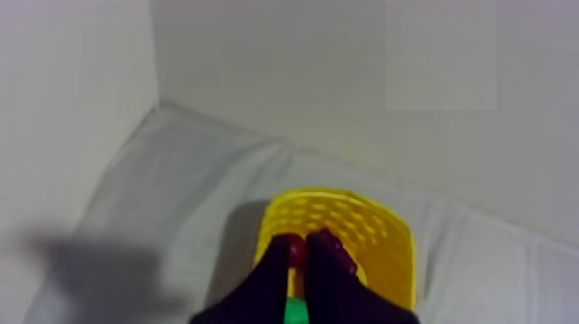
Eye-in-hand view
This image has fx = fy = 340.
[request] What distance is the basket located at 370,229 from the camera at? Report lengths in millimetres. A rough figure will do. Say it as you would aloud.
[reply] four hundred fifty-six millimetres
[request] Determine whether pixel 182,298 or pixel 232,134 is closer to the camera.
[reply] pixel 182,298
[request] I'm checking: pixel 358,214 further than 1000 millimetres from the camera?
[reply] no
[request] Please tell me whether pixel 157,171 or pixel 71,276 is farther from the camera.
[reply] pixel 157,171
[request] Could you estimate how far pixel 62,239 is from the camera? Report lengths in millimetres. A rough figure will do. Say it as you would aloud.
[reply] four hundred thirteen millimetres
